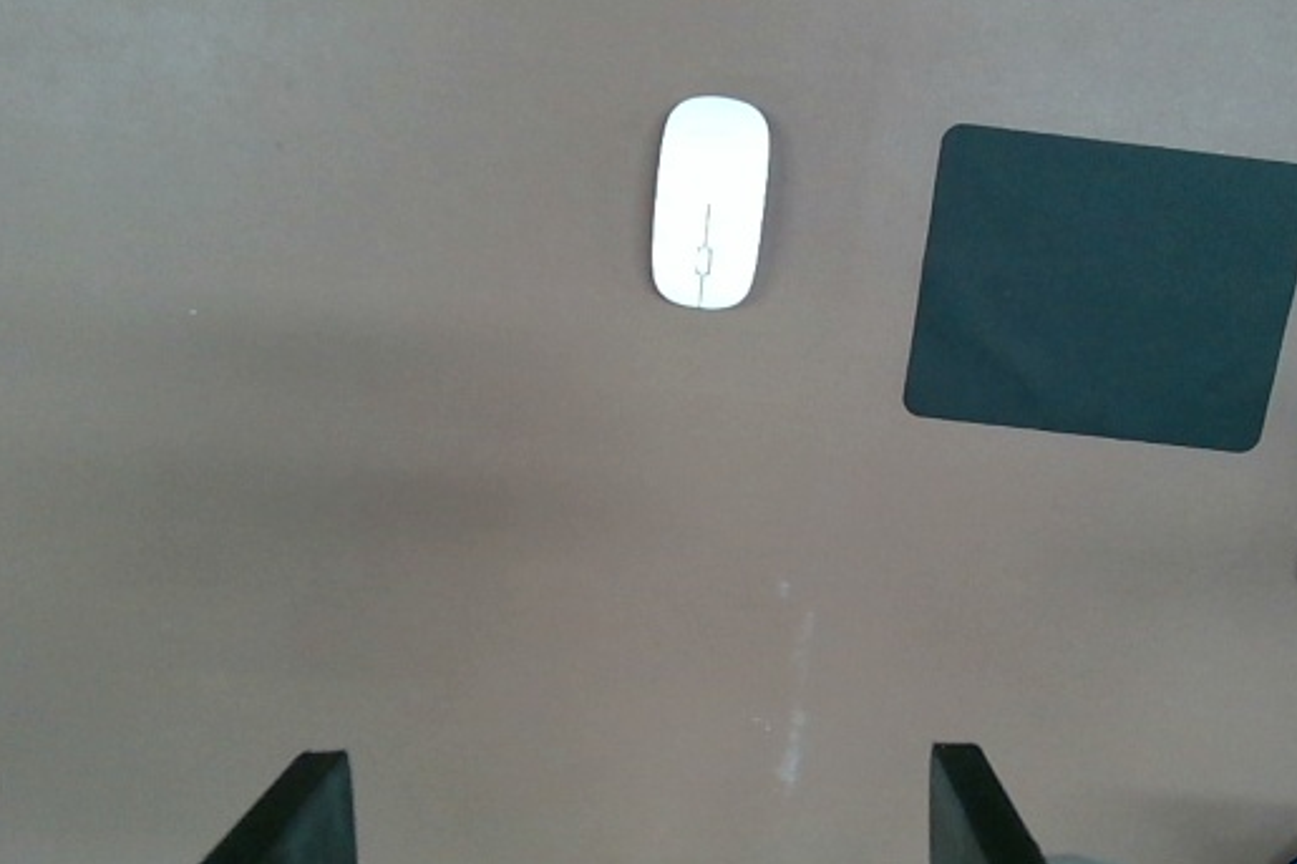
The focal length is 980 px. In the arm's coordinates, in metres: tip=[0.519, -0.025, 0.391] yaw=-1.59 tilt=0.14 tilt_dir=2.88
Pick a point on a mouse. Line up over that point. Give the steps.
Mouse: pixel (713, 139)
Where the gripper would land: (712, 348)
Error right in the image: about 0.004 m
Error up in the image: about 0.115 m
Image right, in the arm's axes = (cos(yaw), sin(yaw)) = (cos(-1.59), sin(-1.59)) = (-0.019, -1.000)
Image up, in the arm's axes = (-sin(yaw), cos(yaw)) = (1.000, -0.019)
Move = error right * image right + error up * image up = 0.004 * (-0.019, -1.000) + 0.115 * (1.000, -0.019) = (0.115, -0.006) m
New position = tip + move = (0.519, -0.025) + (0.115, -0.006) = (0.634, -0.031) m
Length of the move = sqrt(0.115^2 + (-0.006)^2) = 0.115 m
Lined up already (within 0.02 m)? 0.115 >= 0.02, so no
